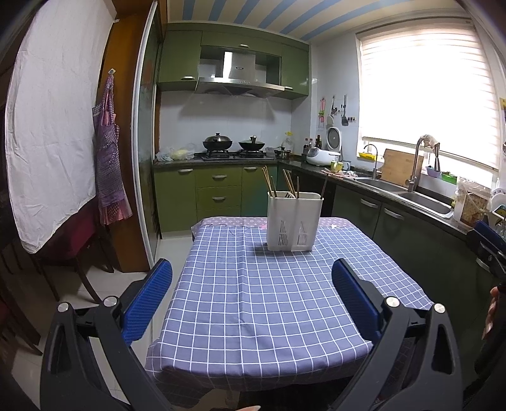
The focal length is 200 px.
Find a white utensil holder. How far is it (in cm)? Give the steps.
Position in the image: (292, 218)
Edges: (267, 220), (318, 221)
Span in pixels = √((318 − 267)² + (221 − 220)²) = 51 px
Actual span ≈ 14.1 cm
Depth = focal length × actual span / span in pixels = 200 × 14.1 / 51 = 55.3 cm
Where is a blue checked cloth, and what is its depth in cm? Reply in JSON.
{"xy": [253, 318], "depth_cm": 31.5}
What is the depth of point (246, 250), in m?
0.545
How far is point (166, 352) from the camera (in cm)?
22.5
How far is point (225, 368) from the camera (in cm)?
21.3
